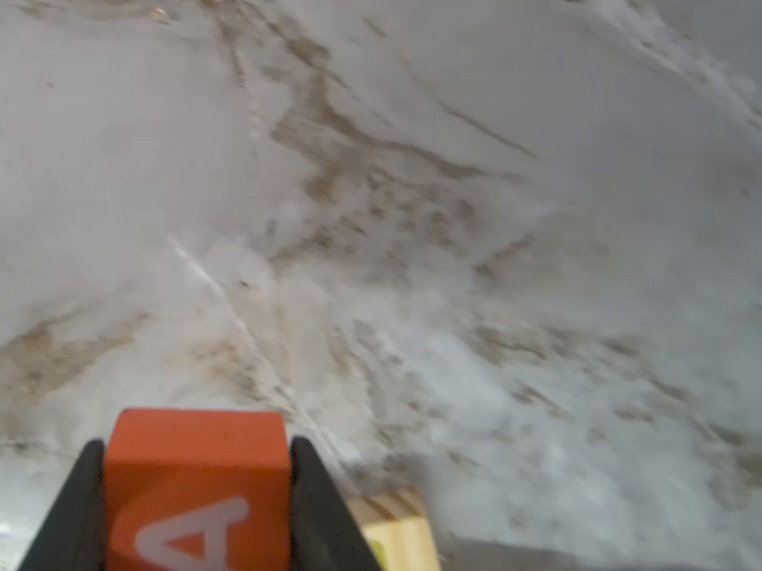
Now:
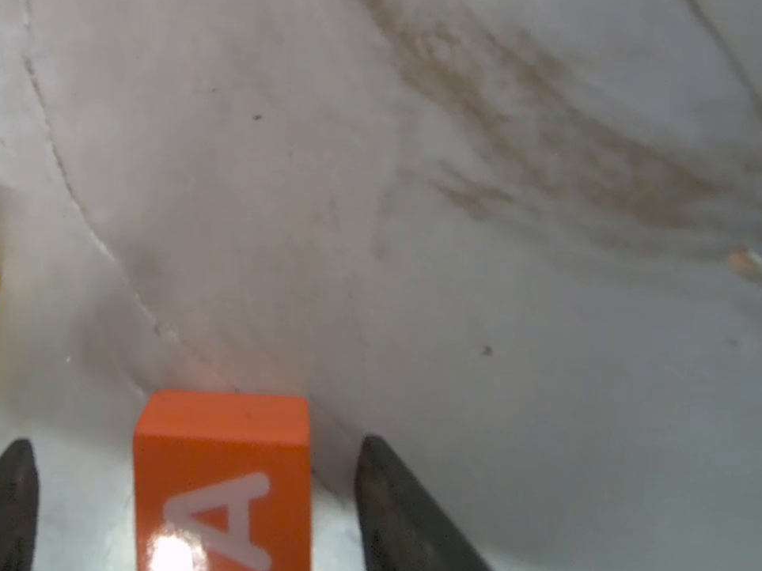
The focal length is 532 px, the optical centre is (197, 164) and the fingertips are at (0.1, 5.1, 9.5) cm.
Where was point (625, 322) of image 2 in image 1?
[109, 55]
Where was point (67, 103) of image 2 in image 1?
out of view
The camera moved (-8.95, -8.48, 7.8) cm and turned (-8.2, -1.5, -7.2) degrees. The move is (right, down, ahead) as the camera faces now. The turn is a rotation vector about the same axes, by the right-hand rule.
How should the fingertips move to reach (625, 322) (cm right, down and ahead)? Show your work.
In image 1: (109, 55)
Lens distortion: small
With the camera's turn undone = (109, 55) rotated by (8.2, 1.5, 7.2) degrees = (140, -36)
Shift in x = 140 - 625 = -485 px
Pixels from centre = 140 - 197 = -57 px
Depth = (focal length * move right - pixels from centre * move ahead) / shift = (532 * (-8.95) - (-57) * 7.8) / (-485) = (-4761.4 - (-444.6)) / (-485) = -4316.8 / (-485) = 8.9 cm
Right of the camera = (x - centre x) * depth / focal length = (625 - 197) * 8.9 / 532 = 7.2 cm
Down from the camera = (y - centre y) * depth / focal length = (322 - 164) * 8.9 / 532 = 2.6 cm
From the fingertips = (right, down, depth) - fingertips = (7.2, 2.6, 8.9) - (0.1, 5.1, 9.5) = (7.1, -2.5, -0.6) cm
Between the fingers? no
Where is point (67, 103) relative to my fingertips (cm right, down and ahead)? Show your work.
In image 1: out of view, so can't triangulate
Depth by eye ~ 10.4 cm
Right of the camera = (x - centre x) * depth / focal length = (67 - 197) * 10.4 / 532 = -2.5 cm
Down from the camera = (y - centre y) * depth / focal length = (103 - 164) * 10.4 / 532 = -1.2 cm
From the fingertips = (right, down, depth) - fingertips = (-2.5, -1.2, 10.4) - (0.1, 5.1, 9.5) = (-2.6, -6.3, 0.9) cm
Between the fingers? no
